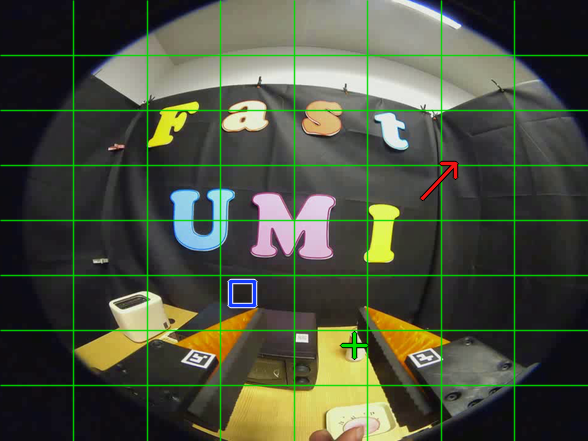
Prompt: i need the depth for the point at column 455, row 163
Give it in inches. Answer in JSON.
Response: {"estimate_in": 31.8}

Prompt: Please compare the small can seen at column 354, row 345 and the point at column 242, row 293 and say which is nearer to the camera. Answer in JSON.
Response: {"estimate": "small can seen at column 354, row 345"}

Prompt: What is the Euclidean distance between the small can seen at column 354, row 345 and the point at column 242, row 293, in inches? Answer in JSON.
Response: {"estimate_in": 21.9}

